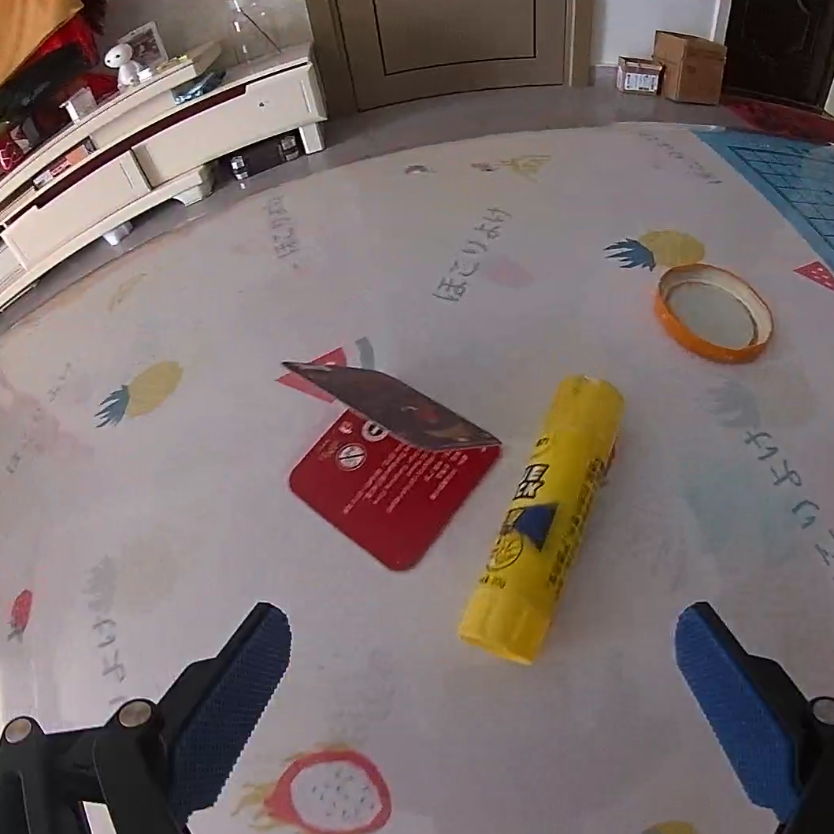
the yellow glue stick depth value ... 5 inches
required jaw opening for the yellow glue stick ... 1 inch
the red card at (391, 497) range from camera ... 7 inches
